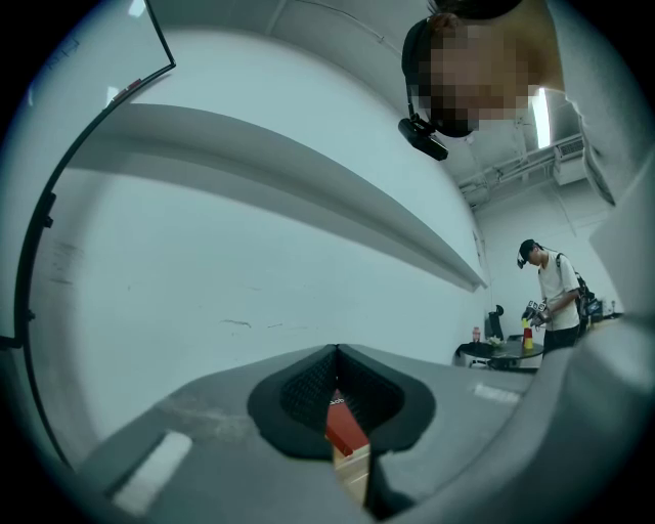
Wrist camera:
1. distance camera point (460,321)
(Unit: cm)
approximately 119.6 cm
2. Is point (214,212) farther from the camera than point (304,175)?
no
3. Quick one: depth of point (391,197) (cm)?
approximately 53.7 cm
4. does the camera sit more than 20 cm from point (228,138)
yes
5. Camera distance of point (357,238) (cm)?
approximately 62.4 cm
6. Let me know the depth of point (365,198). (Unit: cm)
approximately 56.1 cm
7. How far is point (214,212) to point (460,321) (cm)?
approximately 193.7 cm
